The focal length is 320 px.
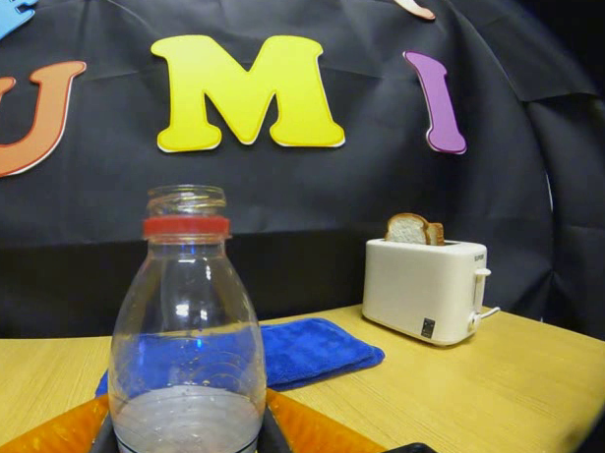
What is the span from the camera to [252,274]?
0.52m

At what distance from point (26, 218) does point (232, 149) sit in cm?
37.8

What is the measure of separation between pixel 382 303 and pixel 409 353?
0.13 m

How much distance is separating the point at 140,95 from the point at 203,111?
0.398 feet

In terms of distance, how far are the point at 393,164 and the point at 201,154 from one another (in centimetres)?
38.6

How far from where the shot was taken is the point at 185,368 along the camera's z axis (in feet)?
0.25

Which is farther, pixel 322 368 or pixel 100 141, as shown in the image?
pixel 100 141

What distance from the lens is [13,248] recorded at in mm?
344

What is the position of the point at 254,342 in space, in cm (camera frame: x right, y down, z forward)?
(-1.4, 4.3, 9.6)

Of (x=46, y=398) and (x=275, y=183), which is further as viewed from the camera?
(x=275, y=183)

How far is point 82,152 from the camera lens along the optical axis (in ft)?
1.35

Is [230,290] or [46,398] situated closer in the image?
[230,290]

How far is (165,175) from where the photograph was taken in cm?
46.4

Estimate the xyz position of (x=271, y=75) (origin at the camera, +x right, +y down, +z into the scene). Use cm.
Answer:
(-3.4, -33.3, 54.5)

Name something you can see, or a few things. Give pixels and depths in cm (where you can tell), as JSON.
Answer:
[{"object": "toaster", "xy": [425, 289], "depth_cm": 43.7}, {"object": "water bottle", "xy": [187, 369]}, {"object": "blue cloth", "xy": [317, 350], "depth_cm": 36.0}]

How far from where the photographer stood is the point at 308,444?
83 millimetres

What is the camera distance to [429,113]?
0.66 metres

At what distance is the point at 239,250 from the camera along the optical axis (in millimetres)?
503
